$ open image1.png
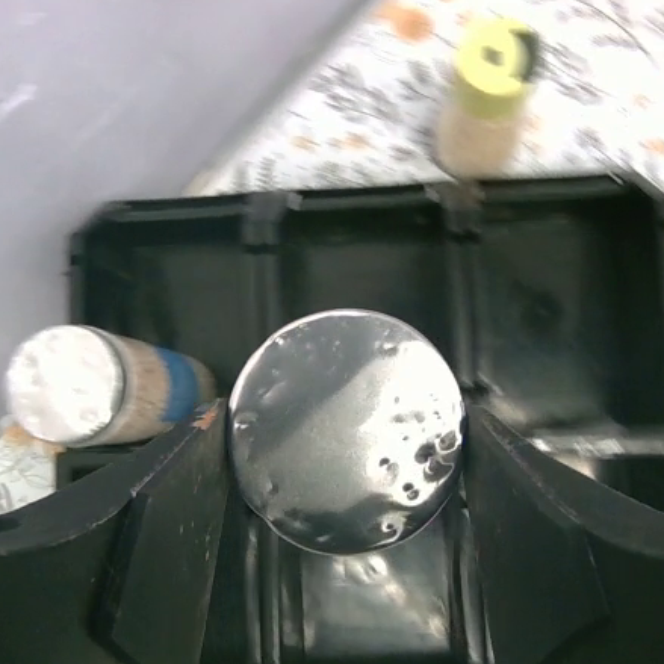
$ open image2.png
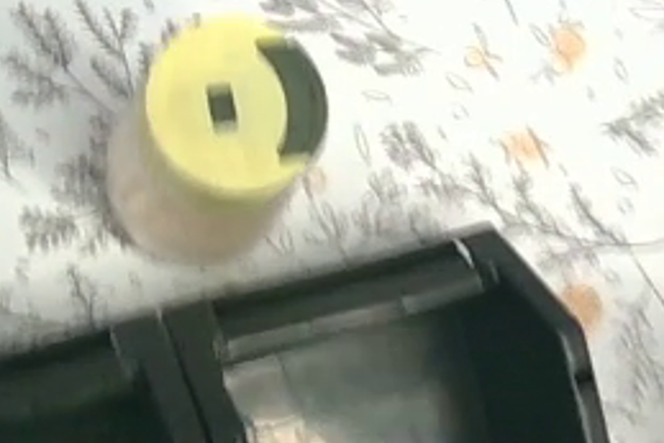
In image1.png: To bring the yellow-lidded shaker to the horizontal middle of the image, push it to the left.
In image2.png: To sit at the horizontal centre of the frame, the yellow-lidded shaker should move right.
